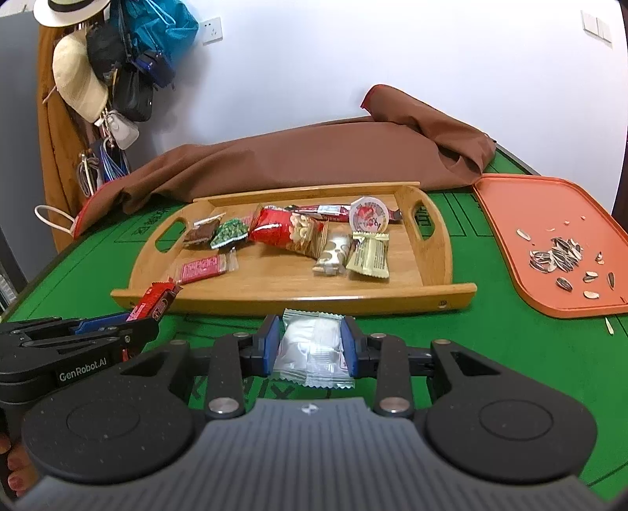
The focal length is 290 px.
Which one's further back, the spot at (554, 252) or the spot at (502, 442)?
Answer:
the spot at (554, 252)
Range to the spot at (514, 160) in centimetres? No need to be exact.
Answer:
55 centimeters
In this picture, how far from the camera is the spot at (310, 246) in centimetres? No need to be exact.
Answer:
31 centimeters
What distance is the spot at (198, 263) from the camera at in centimetres? No need to be exact.
Answer:
33 centimeters
How far is the spot at (421, 92) from me, looking through this camera in centimetres? No need to be exact.
Answer:
80 centimeters
